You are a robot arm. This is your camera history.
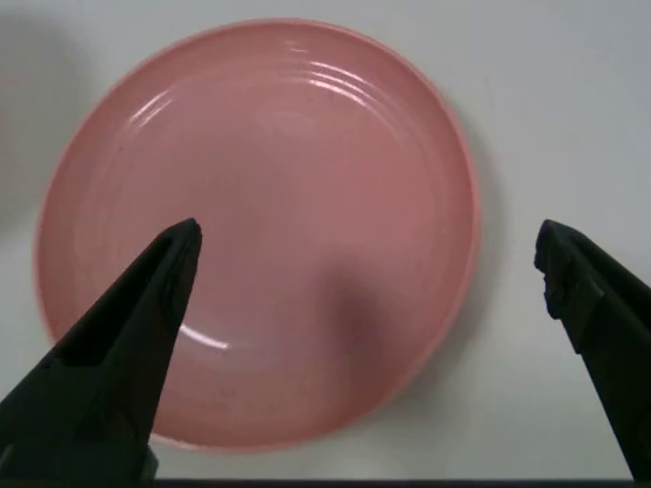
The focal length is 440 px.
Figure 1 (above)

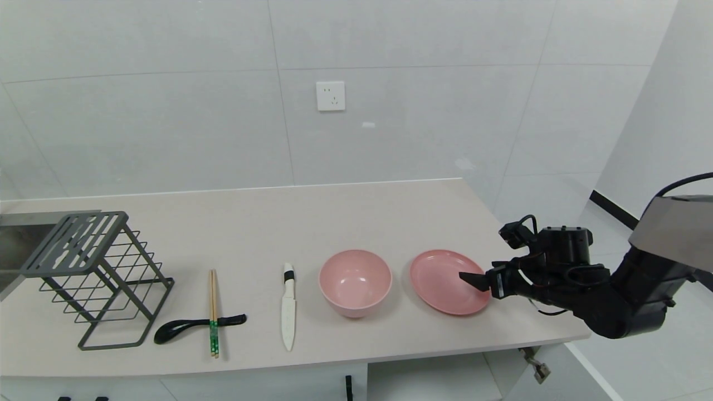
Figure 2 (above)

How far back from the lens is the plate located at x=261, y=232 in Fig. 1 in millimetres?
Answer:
It's about 187 millimetres away.
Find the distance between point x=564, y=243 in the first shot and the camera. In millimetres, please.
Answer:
Approximately 109 millimetres.
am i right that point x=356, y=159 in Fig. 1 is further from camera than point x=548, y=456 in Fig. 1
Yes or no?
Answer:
yes
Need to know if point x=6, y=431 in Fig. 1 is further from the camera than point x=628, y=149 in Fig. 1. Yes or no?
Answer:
no
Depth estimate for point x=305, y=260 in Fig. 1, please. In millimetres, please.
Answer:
180 millimetres or so.
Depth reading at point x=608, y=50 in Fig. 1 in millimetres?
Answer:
Maybe 181 millimetres.
